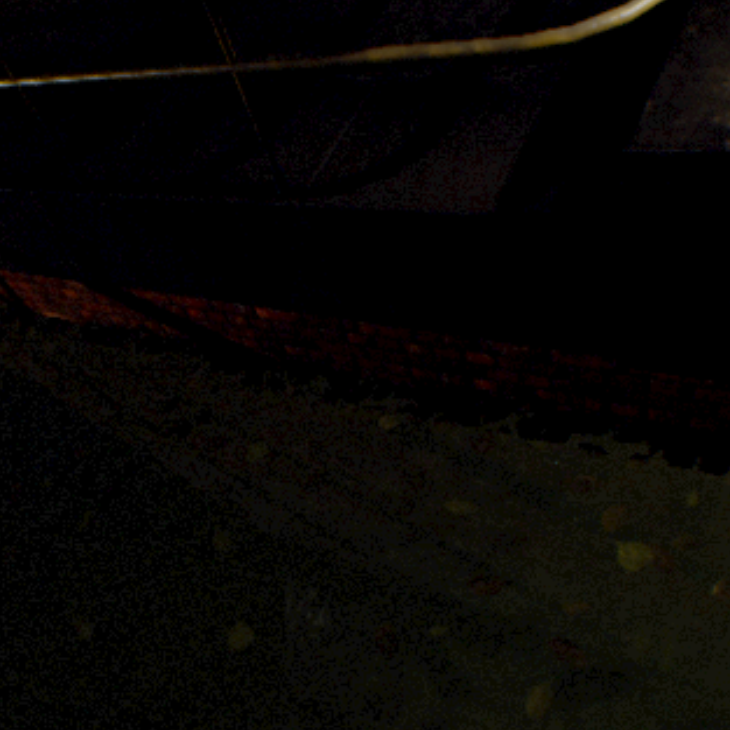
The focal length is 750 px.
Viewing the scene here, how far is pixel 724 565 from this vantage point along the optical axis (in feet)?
13.5

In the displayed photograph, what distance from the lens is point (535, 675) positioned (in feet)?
19.6

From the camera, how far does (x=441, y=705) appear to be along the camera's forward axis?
244 inches

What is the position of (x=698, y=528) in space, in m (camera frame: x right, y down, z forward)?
(1.64, 0.87, 3.95)

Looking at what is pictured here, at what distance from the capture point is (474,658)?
6.20 metres

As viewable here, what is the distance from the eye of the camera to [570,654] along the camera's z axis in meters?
2.90

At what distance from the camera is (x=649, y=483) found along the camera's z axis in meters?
3.82

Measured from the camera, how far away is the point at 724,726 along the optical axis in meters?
5.40

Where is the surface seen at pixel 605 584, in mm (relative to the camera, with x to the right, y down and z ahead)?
(1500, 1456, 4886)

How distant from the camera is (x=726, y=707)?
17.5ft

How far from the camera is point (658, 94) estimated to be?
2.54 meters

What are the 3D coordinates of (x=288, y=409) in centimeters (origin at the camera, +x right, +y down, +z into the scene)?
(-45, 28, 409)
